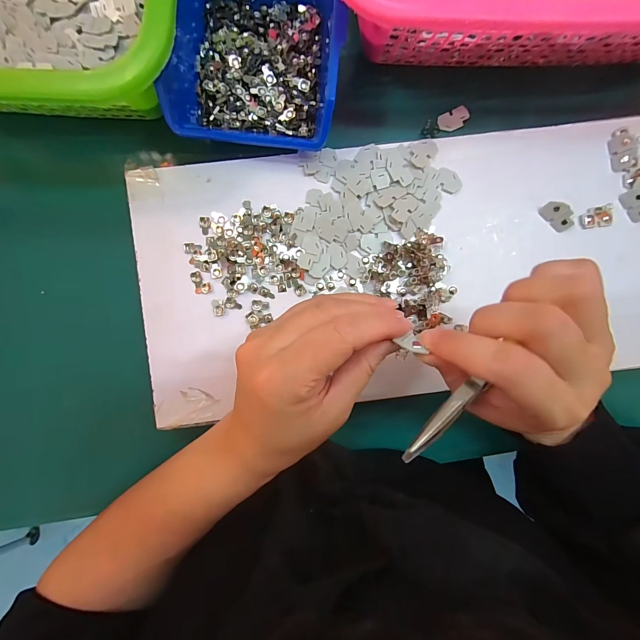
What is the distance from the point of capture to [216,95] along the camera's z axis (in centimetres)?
25.8

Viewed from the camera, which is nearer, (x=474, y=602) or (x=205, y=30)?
(x=474, y=602)

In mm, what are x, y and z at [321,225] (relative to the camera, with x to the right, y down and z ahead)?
(1, -75, 257)

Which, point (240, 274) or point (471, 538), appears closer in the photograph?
point (471, 538)

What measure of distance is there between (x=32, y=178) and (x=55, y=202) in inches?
1.15

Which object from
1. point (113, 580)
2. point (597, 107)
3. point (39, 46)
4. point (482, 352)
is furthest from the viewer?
point (597, 107)

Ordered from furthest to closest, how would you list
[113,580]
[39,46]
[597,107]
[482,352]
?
[597,107] > [39,46] > [113,580] > [482,352]

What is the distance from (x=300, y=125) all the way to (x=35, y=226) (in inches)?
11.79

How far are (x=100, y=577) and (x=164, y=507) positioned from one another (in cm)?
5.9

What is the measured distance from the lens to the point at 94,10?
24.7cm

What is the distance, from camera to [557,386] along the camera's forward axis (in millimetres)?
143

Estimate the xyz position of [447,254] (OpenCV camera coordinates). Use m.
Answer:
(0.105, -0.054, 0.265)

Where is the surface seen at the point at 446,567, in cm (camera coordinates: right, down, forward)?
(6.2, 12.2, 15.8)

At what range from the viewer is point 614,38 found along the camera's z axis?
235mm

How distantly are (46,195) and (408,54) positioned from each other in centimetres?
37.4

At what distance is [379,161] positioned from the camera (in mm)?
257

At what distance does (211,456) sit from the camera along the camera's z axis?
0.694ft

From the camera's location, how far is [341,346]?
0.151 m

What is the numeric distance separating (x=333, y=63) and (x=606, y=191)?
0.244 m

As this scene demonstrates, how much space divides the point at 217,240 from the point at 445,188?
18.8cm

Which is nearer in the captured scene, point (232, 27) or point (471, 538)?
point (471, 538)

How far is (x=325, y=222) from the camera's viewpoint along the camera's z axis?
257 millimetres

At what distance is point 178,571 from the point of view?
0.701 feet
